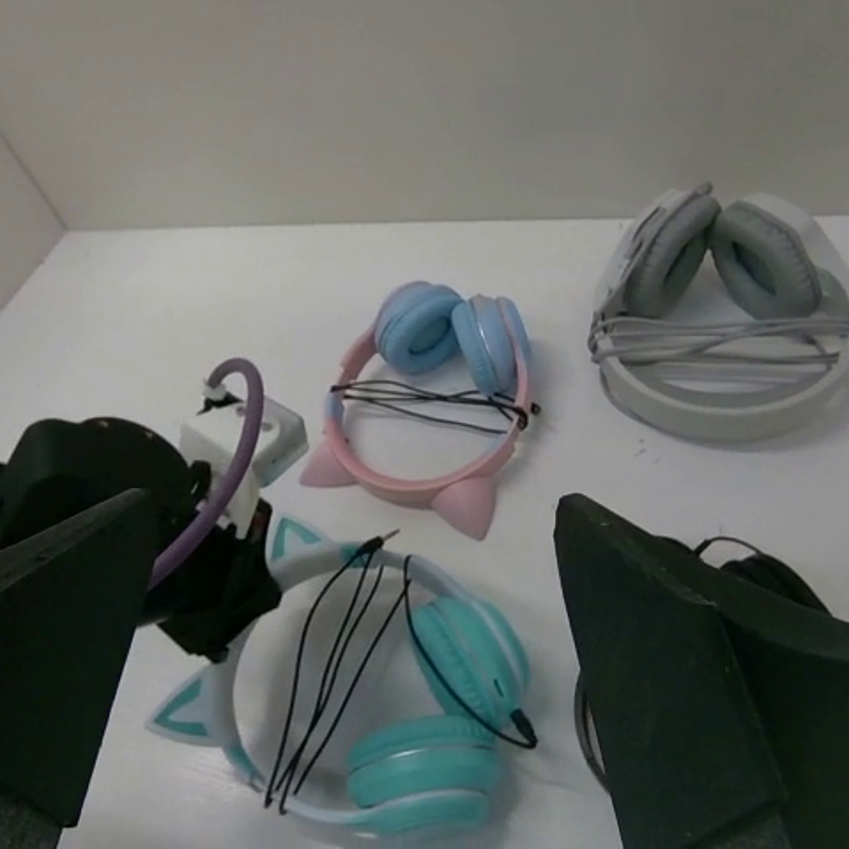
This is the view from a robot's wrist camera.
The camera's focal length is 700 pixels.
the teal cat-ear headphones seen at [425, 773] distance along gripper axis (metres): 0.013
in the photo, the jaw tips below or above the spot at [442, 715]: above
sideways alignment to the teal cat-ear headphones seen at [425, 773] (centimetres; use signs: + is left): -3.0
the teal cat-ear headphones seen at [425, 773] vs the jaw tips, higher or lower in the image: lower
